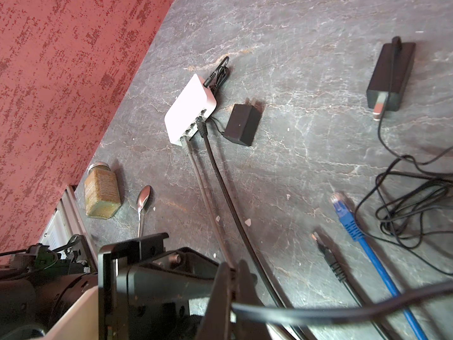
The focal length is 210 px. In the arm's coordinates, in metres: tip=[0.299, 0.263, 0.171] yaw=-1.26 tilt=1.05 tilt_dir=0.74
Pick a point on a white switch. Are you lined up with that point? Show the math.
White switch: pixel (189, 108)
Where the gripper would land if it went straight down: (321, 266)
Offset right in the picture: about -0.163 m
Offset up in the picture: about 0.224 m
Picture right, in the arm's axes = (cos(yaw), sin(yaw)) = (cos(-1.26), sin(-1.26)) = (0.306, -0.952)
Picture up, in the arm's axes = (-sin(yaw), cos(yaw)) = (0.952, 0.306)
Move = offset right * picture right + offset up * picture up = -0.163 * (0.306, -0.952) + 0.224 * (0.952, 0.306) = (0.163, 0.224) m
Target = tip + move = (0.299, 0.263) + (0.163, 0.224) = (0.462, 0.487) m
Distance to move = sqrt(0.163^2 + 0.224^2) = 0.277 m
Lined up (within 0.02 m)? 0.277 >= 0.02, so no
